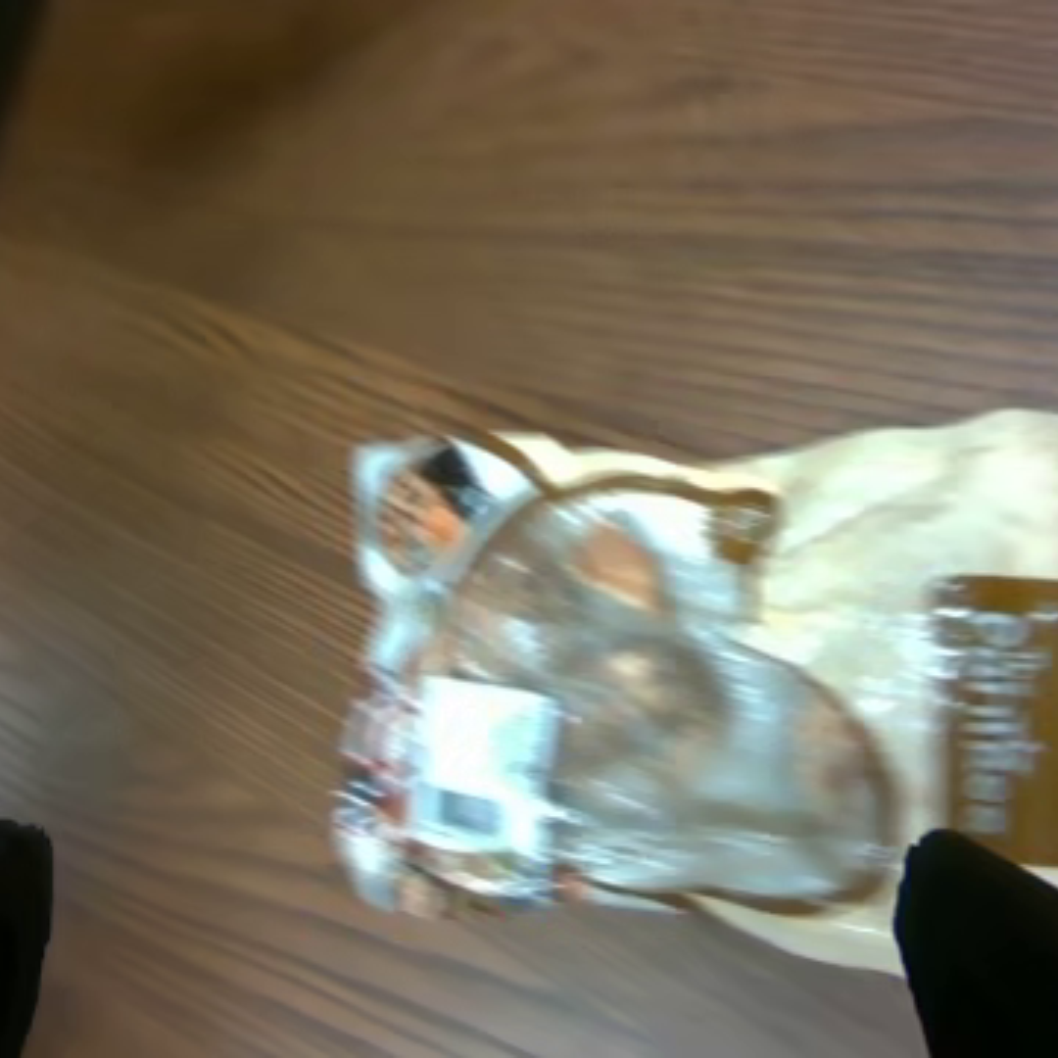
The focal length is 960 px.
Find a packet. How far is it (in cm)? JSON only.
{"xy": [745, 665], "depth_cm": 27.4}
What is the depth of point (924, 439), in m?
0.261
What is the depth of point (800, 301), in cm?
28.2
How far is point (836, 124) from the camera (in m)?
0.284
